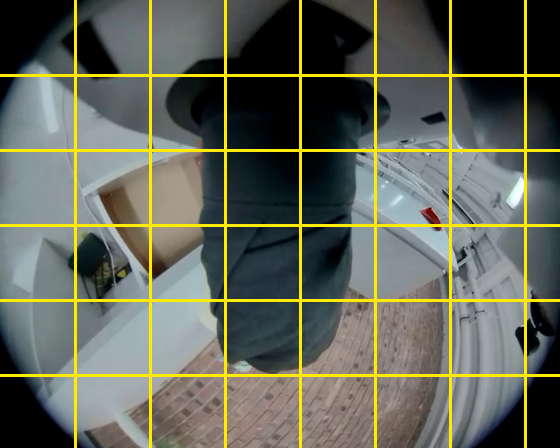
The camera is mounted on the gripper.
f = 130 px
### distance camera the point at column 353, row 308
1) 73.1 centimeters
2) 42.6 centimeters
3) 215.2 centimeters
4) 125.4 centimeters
1) 73.1 centimeters

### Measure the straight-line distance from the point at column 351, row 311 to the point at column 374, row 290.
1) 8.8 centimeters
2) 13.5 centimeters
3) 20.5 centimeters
3) 20.5 centimeters

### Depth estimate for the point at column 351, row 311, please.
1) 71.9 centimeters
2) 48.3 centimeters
1) 71.9 centimeters

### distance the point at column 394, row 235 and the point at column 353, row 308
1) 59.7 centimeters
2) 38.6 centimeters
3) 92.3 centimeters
1) 59.7 centimeters

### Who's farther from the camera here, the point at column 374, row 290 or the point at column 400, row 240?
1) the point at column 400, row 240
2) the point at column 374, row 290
2) the point at column 374, row 290

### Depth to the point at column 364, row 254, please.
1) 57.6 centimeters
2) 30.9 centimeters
1) 57.6 centimeters

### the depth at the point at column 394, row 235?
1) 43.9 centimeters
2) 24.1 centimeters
1) 43.9 centimeters

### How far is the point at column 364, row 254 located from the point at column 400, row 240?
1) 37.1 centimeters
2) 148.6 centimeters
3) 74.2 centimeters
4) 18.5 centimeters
4) 18.5 centimeters

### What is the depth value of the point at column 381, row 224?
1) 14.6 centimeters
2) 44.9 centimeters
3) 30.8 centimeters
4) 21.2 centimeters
2) 44.9 centimeters

